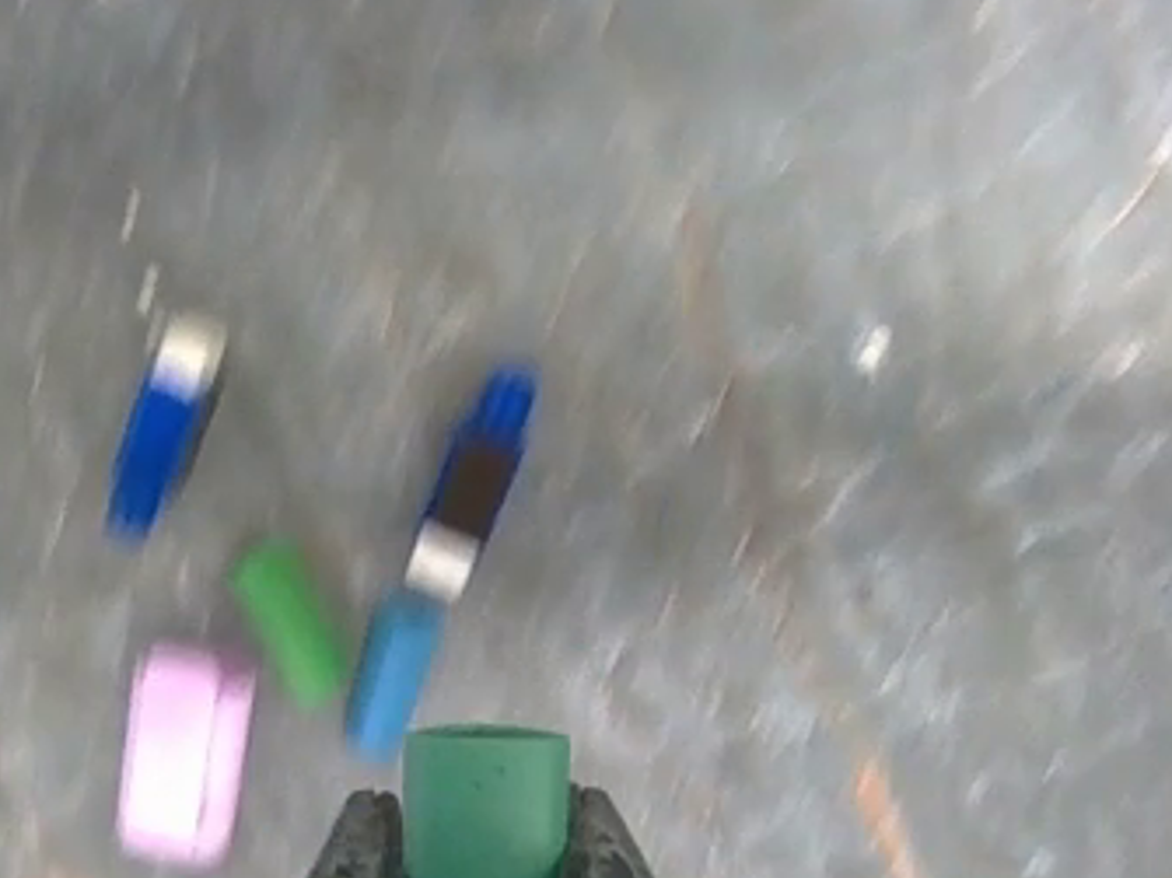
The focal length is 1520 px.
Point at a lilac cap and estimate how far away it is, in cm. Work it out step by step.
Location: (194, 690)
Opposite edges: (128, 748), (242, 765)
Span in the image = sqrt((242 - 128)**2 + (765 - 748)**2) = 115 px
Real span ~ 2.2 cm
Depth = focal length * real span / span in the image = 1520 * 2.2 / 115 = 29.1 cm
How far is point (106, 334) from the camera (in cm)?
28.2
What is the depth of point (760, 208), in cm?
26.2
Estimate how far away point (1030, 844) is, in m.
0.298
